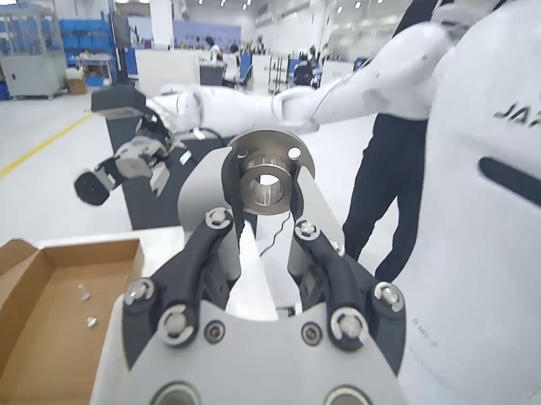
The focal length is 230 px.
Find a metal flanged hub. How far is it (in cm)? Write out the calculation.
Location: (271, 156)
Opposite edges: (265, 129), (285, 211)
Size in pixels = √((285 − 265)² + (211 − 129)²) = 84 px
Real size ≈ 4.9 cm
Distance = focal length × real size ÷ size in pixels = 230 × 4.9 ÷ 84 = 13.4 cm
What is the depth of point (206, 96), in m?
0.489
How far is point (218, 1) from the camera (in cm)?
657.5
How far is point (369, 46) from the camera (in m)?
5.402
